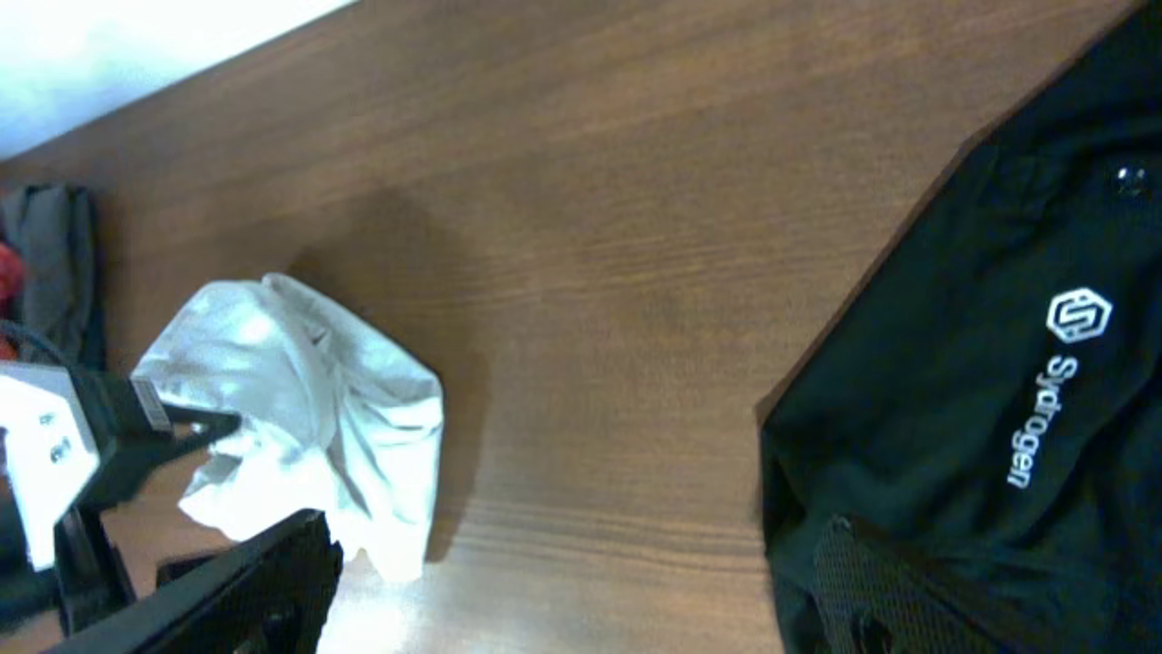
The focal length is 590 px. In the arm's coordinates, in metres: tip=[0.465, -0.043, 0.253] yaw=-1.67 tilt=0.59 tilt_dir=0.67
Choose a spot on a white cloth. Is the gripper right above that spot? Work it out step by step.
White cloth: at (264, 353)
Where the gripper would land: (772, 381)
Offset right in the picture ≈ -0.308 m
Offset up in the picture ≈ 0.009 m
Picture right, in the arm's axes = (cos(yaw), sin(yaw)) = (cos(-1.67), sin(-1.67)) = (-0.099, -0.995)
Picture up, in the arm's axes = (-sin(yaw), cos(yaw)) = (0.995, -0.099)
Move = offset right × picture right + offset up × picture up = -0.308 × (-0.099, -0.995) + 0.009 × (0.995, -0.099) = (0.039, 0.306) m
Target = tip + move = (0.465, -0.043) + (0.039, 0.306) = (0.504, 0.263) m
Length of the move = √(0.039² + 0.306²) = 0.308 m
Lined up (within 0.02 m)? 0.308 ≥ 0.02, so no
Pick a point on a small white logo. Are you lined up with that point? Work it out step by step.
Small white logo: at (1079, 307)
Where the gripper would land: (772, 381)
Offset right in the picture ≈ 0.134 m
Offset up in the picture ≈ 0.041 m
Picture right, in the arm's axes = (cos(yaw), sin(yaw)) = (cos(-1.67), sin(-1.67)) = (-0.099, -0.995)
Picture up, in the arm's axes = (-sin(yaw), cos(yaw)) = (0.995, -0.099)
Move = offset right × picture right + offset up × picture up = 0.134 × (-0.099, -0.995) + 0.041 × (0.995, -0.099) = (0.028, -0.137) m
Target = tip + move = (0.465, -0.043) + (0.028, -0.137) = (0.493, -0.180) m
Length of the move = √(0.028² + (-0.137)²) = 0.140 m
Lined up (within 0.02 m)? 0.140 ≥ 0.02, so no
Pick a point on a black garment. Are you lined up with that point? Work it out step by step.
Black garment: at (963, 427)
Where the gripper would land: (772, 381)
Offset right in the picture ≈ 0.091 m
Offset up in the picture ≈ -0.017 m
Picture right, in the arm's axes = (cos(yaw), sin(yaw)) = (cos(-1.67), sin(-1.67)) = (-0.099, -0.995)
Picture up, in the arm's axes = (-sin(yaw), cos(yaw)) = (0.995, -0.099)
Move = offset right × picture right + offset up × picture up = 0.091 × (-0.099, -0.995) + (-0.017) × (0.995, -0.099) = (-0.026, -0.089) m
Target = tip + move = (0.465, -0.043) + (-0.026, -0.089) = (0.439, -0.132) m
Length of the move = √((-0.026)² + (-0.089)²) = 0.093 m
Lined up (within 0.02 m)? 0.093 ≥ 0.02, so no
